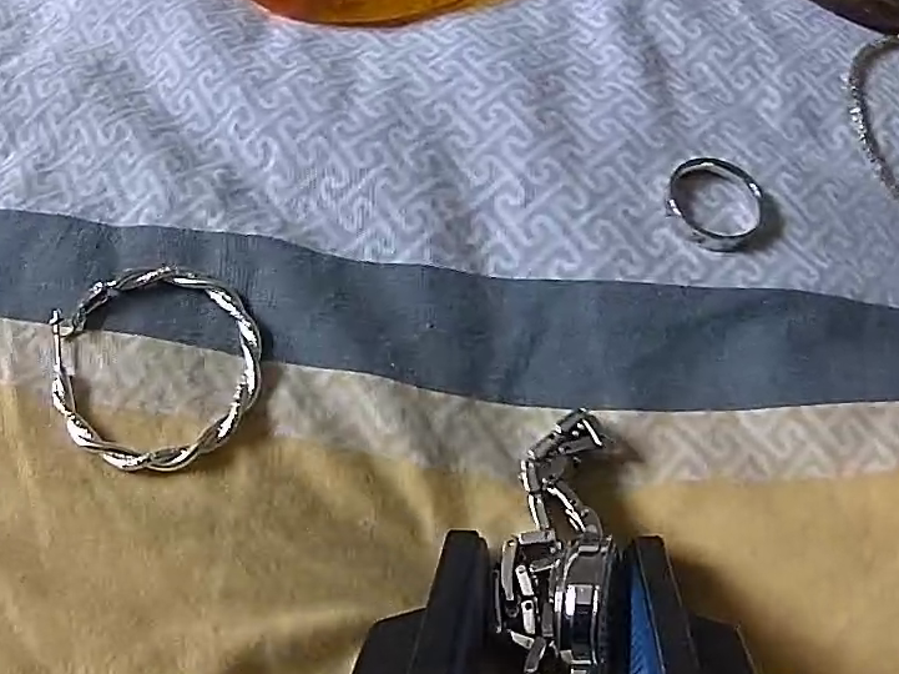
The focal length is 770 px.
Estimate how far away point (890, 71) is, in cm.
18.1
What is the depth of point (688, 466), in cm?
12.6
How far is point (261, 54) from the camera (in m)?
0.157
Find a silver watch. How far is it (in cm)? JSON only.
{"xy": [566, 609], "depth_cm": 10.4}
